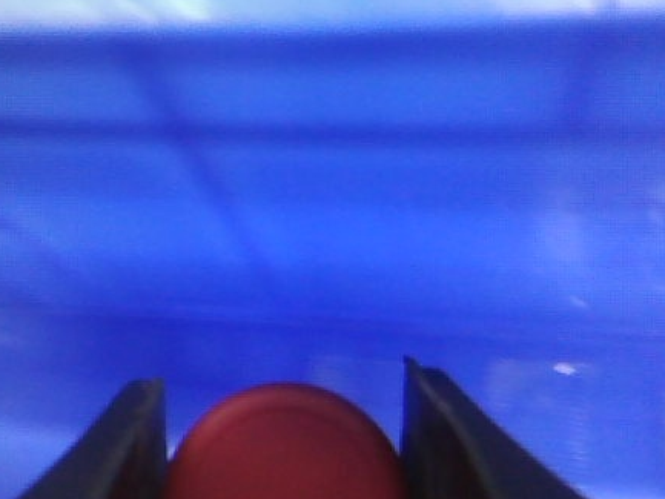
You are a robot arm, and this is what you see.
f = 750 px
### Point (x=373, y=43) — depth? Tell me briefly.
Around 3.8 inches.

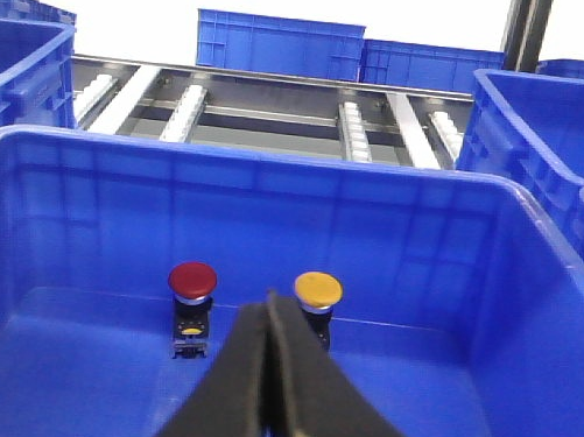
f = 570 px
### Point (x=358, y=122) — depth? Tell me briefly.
Around 38.0 inches.

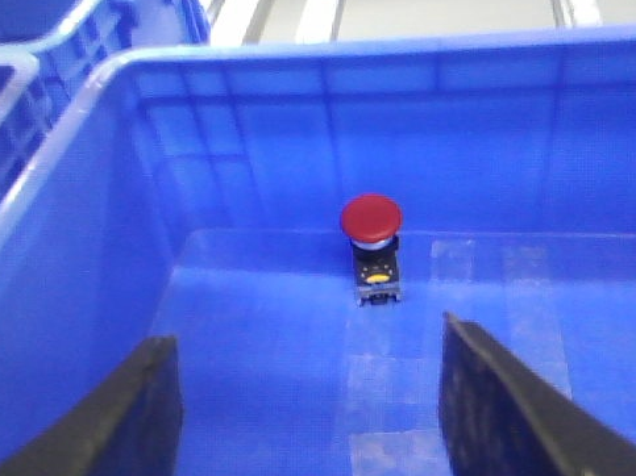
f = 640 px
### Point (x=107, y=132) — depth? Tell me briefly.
Around 15.2 inches.

